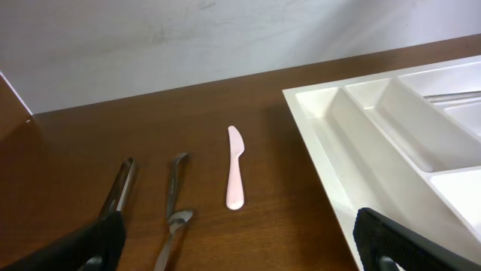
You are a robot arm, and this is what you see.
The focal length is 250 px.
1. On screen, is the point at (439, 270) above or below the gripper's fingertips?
below
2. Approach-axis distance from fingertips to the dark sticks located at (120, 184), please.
8.5in
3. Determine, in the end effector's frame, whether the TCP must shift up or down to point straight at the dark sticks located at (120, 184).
down
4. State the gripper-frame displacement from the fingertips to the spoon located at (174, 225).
left 3.1in, down 5.8in, forward 5.5in
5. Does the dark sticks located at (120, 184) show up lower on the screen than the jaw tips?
no
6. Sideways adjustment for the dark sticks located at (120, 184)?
left 6.9in
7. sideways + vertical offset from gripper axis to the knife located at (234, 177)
left 0.4in, down 4.9in
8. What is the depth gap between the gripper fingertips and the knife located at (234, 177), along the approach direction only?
8.0in
